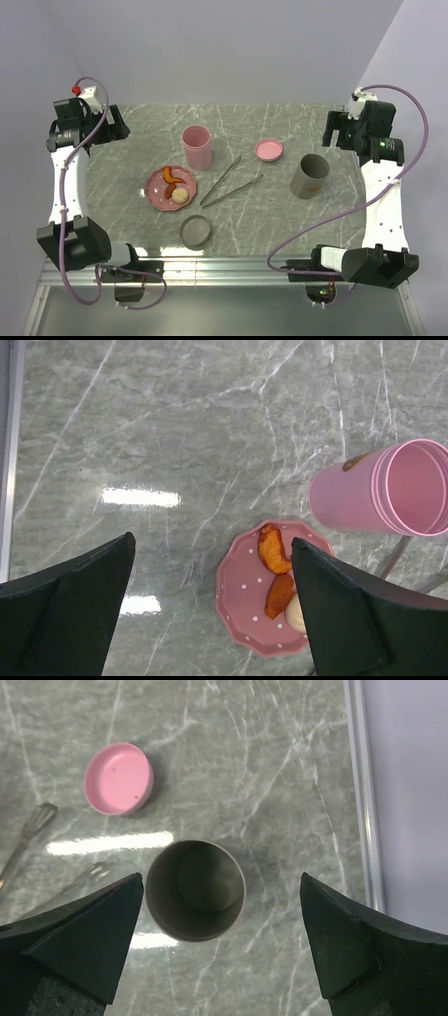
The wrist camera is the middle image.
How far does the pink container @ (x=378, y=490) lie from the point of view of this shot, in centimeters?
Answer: about 29.4 cm
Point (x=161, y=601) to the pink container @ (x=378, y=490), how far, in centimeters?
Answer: about 30.4 cm
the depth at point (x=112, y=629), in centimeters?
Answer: about 12.5 cm
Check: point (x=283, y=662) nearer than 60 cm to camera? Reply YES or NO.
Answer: YES
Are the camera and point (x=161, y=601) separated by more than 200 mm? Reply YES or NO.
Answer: YES
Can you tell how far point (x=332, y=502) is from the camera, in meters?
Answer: about 0.377 m
